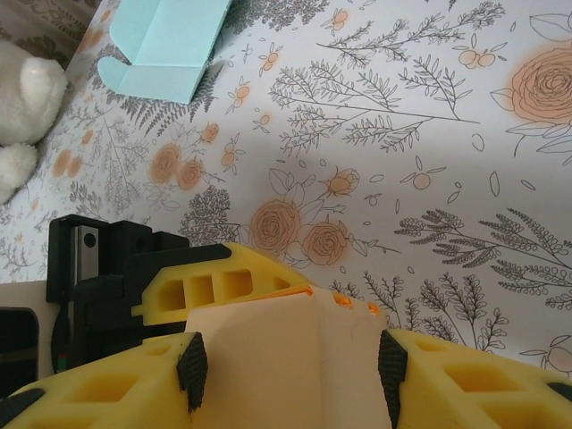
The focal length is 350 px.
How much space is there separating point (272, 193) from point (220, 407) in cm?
16.4

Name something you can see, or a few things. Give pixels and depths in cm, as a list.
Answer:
- box (286,357): 9.2 cm

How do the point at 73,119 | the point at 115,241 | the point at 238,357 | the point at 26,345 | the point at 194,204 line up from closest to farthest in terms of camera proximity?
the point at 238,357, the point at 26,345, the point at 115,241, the point at 194,204, the point at 73,119

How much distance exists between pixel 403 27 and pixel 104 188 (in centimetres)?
32.2

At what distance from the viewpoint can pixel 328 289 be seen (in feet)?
0.659

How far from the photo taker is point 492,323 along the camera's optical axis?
154mm

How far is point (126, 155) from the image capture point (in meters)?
0.364

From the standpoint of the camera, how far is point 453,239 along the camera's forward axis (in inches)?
6.82

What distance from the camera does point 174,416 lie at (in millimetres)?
70

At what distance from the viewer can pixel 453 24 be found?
0.208 m

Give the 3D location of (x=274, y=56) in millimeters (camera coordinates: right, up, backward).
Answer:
(-11, 129, -285)

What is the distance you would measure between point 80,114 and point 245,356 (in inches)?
18.94

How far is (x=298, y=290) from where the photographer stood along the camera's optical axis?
0.099 metres

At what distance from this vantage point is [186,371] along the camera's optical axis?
78 millimetres

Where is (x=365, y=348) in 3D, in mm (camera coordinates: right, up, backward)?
(27, -46, -121)

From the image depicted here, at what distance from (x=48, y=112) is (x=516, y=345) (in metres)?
0.567

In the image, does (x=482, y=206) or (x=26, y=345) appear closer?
(x=26, y=345)

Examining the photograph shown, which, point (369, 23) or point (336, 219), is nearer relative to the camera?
point (336, 219)
